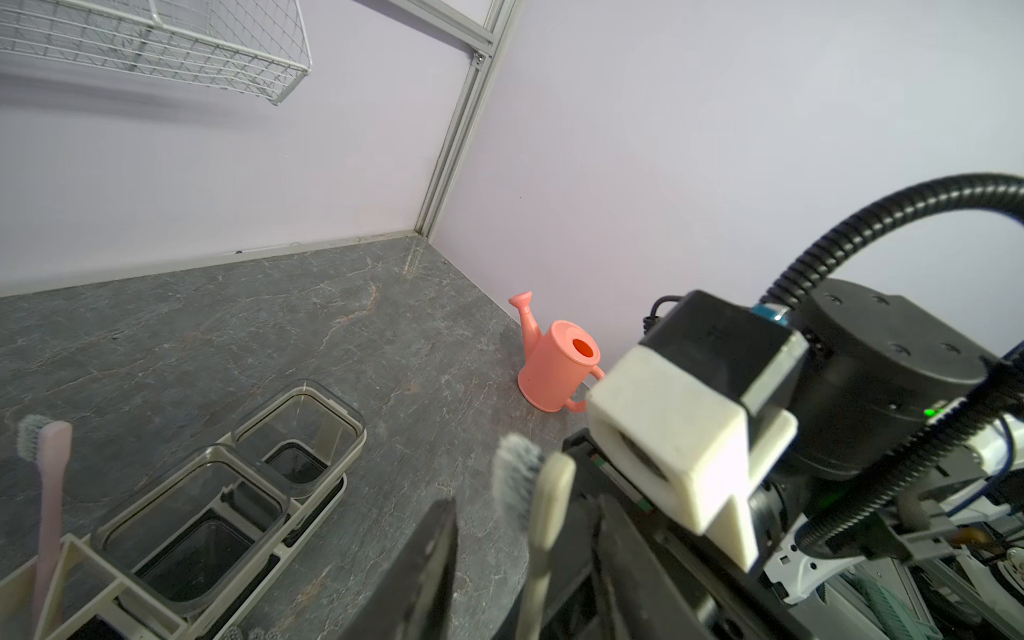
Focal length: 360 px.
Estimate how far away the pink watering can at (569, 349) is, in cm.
58.2
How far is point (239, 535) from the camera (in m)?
0.30
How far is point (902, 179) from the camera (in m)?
0.50
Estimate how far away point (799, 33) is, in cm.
50.9
